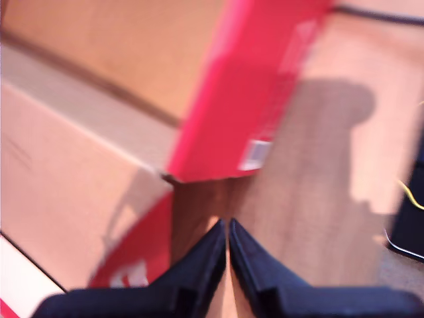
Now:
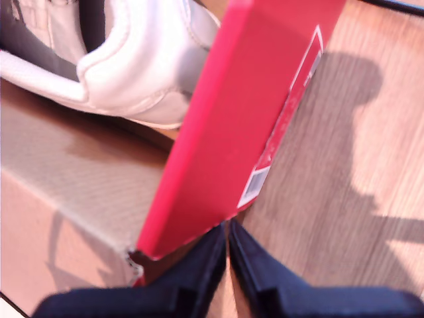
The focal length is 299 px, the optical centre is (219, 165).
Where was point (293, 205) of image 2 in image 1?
[273, 180]
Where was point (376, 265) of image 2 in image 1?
[344, 225]
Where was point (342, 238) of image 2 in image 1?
[315, 204]
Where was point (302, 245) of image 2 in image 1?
[283, 214]
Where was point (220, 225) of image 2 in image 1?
on the gripper
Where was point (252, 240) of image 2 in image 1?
on the gripper
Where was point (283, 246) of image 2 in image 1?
[267, 216]
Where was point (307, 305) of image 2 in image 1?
on the gripper
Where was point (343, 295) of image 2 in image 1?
on the gripper
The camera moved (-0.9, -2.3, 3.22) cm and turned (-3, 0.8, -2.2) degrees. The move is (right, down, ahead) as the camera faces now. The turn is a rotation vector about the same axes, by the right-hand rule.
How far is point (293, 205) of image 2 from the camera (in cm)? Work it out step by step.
Match in image 1: (273, 180)
Lens distortion: small
With the camera's turn undone = (273, 180) rotated by (3, -0.8, 2.2) degrees = (268, 166)
Shift in y = 166 − 205 = -39 px
Pixels from centre = 166 − 165 = 1 px
Depth = (focal length × move down − pixels from centre × move ahead) / shift = (299 × (-2.3) − 1 × 3.22) / (-39) = (-687.7 − 3.22) / (-39) = -690.92 / (-39) = 17.7 cm
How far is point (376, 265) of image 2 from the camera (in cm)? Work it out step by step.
Match in image 1: (344, 225)
Lens distortion: small
With the camera's turn undone = (344, 225) rotated by (3, -0.8, 2.2) degrees = (336, 213)
Shift in y = 213 − 265 = -52 px
Pixels from centre = 213 − 165 = 48 px
Depth = (focal length × move down − pixels from centre × move ahead) / shift = (299 × (-2.3) − 48 × 3.22) / (-52) = (-687.7 − 154.56) / (-52) = -842.26 / (-52) = 16.2 cm
